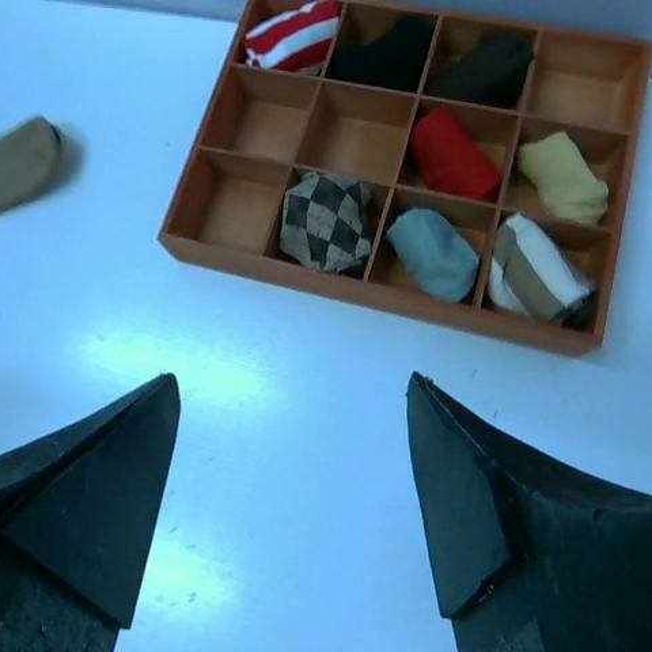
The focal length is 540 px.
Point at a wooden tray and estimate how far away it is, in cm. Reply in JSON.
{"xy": [273, 128], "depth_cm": 49.7}
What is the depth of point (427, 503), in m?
0.120
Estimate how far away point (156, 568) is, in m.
0.416
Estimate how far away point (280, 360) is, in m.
0.444
